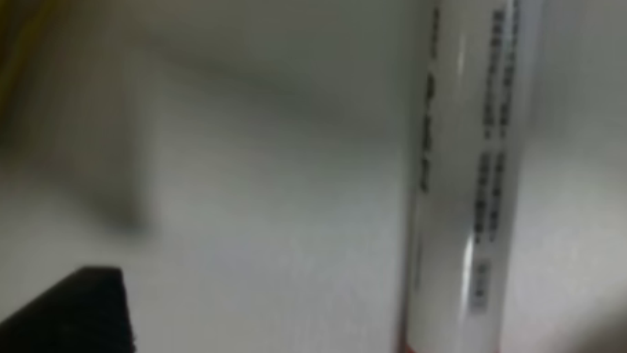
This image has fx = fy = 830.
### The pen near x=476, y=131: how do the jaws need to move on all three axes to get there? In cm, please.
0.3 cm right; 2.6 cm up; 1.3 cm forward

